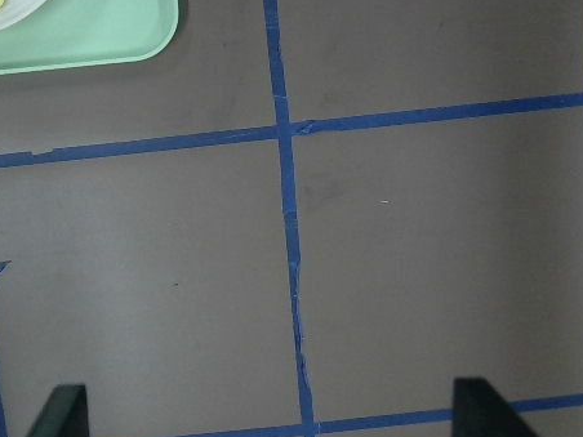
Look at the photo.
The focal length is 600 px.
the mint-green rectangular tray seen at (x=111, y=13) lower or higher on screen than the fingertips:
higher
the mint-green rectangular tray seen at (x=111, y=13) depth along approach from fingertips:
291 mm
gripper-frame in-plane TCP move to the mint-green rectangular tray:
95 mm left, then 149 mm up
